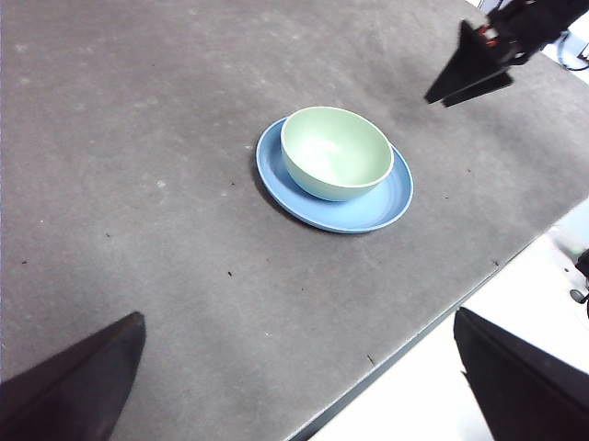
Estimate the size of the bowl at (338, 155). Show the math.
True span ≈ 13.6 cm
Opposite edges: (282, 153), (393, 153)
Span in the image = 393 − 282 = 111 px
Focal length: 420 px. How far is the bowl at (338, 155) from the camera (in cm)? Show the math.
Depth = focal length × true span / span in the image = 420 × 13.6 / 111 = 51.5 cm
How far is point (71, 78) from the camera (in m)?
0.541
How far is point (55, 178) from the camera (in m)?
0.440
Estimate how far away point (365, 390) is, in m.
0.379
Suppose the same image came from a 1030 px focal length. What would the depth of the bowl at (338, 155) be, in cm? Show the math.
Depth = focal length × true span / span in the image = 1030 × 13.6 / 111 = 126.2 cm
